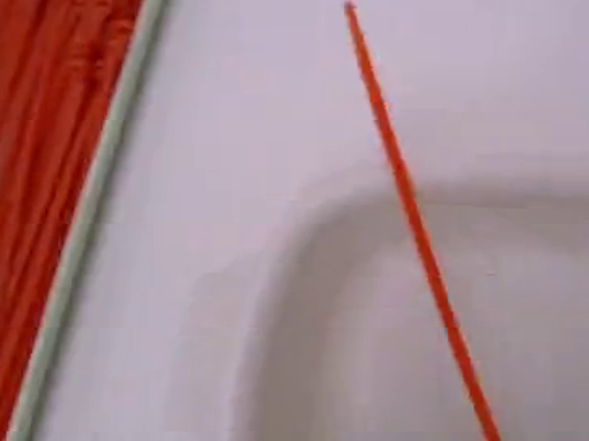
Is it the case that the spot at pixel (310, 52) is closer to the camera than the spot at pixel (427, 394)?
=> no
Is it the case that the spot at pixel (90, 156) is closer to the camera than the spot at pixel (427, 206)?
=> no
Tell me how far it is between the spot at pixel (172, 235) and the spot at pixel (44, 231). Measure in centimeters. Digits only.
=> 6.2
